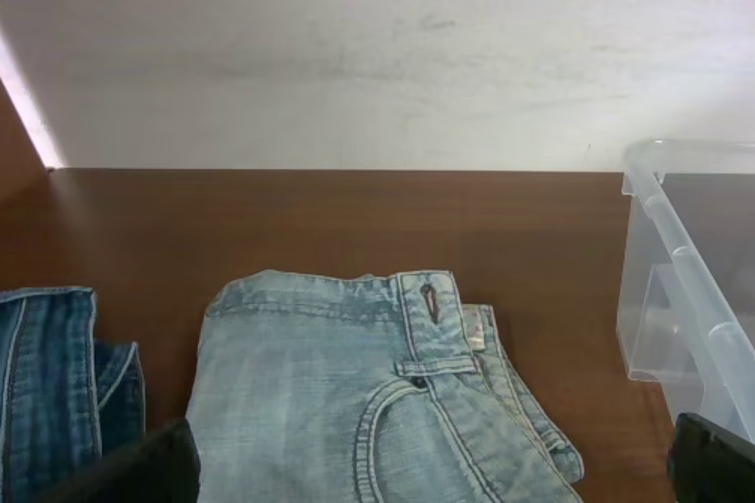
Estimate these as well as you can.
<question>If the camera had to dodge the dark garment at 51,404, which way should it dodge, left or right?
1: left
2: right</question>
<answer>2</answer>
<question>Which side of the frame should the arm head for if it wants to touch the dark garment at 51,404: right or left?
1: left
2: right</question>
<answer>1</answer>
